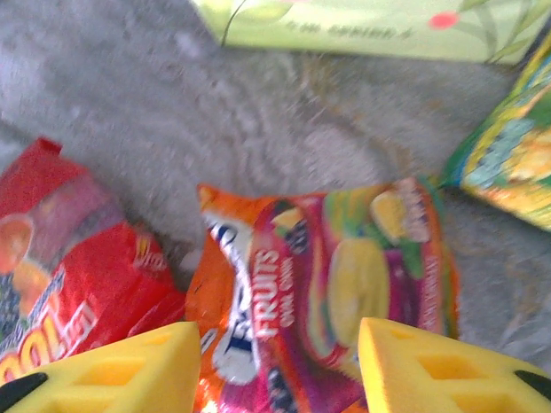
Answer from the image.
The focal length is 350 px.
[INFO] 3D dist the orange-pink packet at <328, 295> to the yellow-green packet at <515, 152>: 11.6 centimetres
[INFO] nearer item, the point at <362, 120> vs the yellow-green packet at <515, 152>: the yellow-green packet at <515, 152>
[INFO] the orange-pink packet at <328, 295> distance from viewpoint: 16.7 centimetres
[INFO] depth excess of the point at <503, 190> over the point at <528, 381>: 10.5 centimetres
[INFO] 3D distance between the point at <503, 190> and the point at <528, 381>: 12.9 centimetres
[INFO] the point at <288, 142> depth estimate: 24.1 centimetres
